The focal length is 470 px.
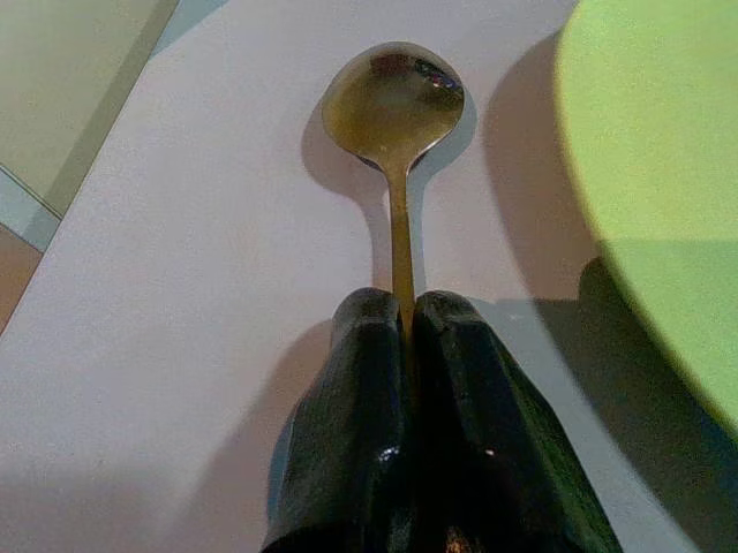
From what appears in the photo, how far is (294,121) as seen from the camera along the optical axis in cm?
14.7

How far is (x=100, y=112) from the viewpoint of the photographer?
8.18 inches

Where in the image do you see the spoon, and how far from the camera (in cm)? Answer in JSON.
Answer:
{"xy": [394, 110], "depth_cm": 13.3}

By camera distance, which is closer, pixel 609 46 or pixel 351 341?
pixel 351 341

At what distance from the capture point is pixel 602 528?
0.192ft

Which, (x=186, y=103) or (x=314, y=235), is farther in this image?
(x=186, y=103)

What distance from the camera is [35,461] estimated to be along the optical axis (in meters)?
0.102

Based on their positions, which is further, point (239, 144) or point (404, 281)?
point (239, 144)

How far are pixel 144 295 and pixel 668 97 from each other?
14.0 centimetres

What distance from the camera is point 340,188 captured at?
12.8 centimetres

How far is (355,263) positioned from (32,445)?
0.083m

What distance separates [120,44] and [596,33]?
8.07 inches

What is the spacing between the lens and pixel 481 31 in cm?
15.3

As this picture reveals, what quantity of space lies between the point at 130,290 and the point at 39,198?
0.302 ft

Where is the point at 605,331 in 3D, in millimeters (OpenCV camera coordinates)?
(49, 13, 97)

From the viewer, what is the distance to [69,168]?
0.633ft

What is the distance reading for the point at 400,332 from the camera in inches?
3.33

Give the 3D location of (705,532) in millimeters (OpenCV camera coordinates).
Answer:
(55, 43, 76)
